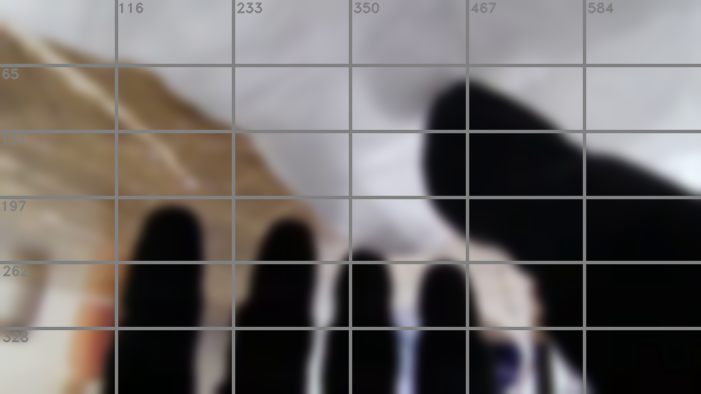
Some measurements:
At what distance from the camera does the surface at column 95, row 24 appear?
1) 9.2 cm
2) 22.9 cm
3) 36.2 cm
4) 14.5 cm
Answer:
1)
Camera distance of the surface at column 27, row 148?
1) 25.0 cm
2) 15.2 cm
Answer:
2)
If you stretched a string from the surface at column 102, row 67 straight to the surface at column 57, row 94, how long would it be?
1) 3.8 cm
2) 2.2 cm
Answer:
2)
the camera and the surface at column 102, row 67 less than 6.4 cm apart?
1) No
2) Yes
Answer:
1)
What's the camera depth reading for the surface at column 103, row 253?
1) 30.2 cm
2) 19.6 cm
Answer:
1)
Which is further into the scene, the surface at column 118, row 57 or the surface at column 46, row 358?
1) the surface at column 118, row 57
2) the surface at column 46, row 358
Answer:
2)
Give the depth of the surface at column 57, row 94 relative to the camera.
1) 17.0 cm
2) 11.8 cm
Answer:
2)
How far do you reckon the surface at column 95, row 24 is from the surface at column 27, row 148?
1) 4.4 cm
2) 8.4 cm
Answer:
2)
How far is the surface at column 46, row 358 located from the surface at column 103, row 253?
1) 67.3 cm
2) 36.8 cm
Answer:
2)
